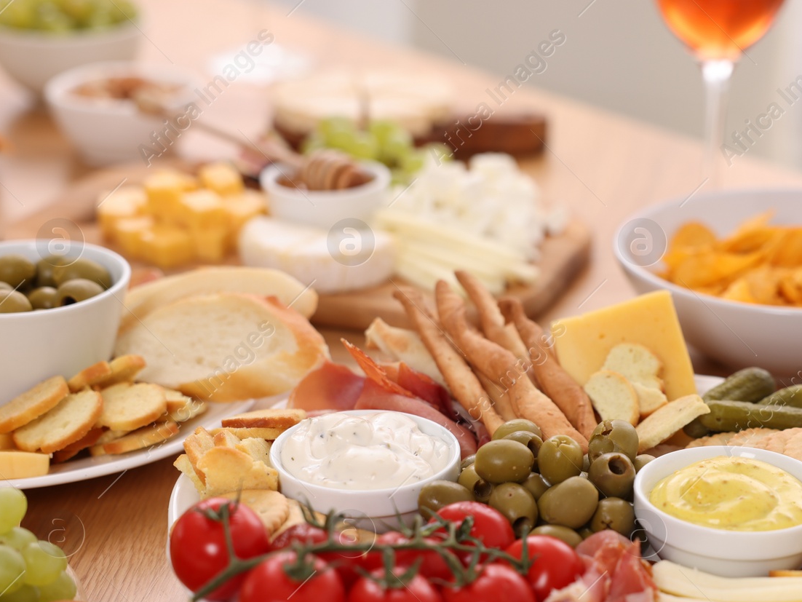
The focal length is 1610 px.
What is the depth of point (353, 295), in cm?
91.2
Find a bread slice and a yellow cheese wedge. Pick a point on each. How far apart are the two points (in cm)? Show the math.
Bread slice: at (225, 347), depth ~ 79.2 cm
Yellow cheese wedge: at (622, 328), depth ~ 76.6 cm
Offset in the image plane ~ 19.3 cm
Depth offset = 79.2 - 76.6 = 2.6 cm
Total distance = sqrt(offset in the image plane**2 + depth offset**2) = sqrt(19.3**2 + 2.6**2) = 19.5 cm
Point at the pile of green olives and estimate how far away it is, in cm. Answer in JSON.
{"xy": [549, 481], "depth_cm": 68.1}
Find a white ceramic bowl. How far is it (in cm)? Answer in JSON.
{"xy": [797, 325], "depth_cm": 78.5}
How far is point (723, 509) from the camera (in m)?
0.641
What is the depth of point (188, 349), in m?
0.789
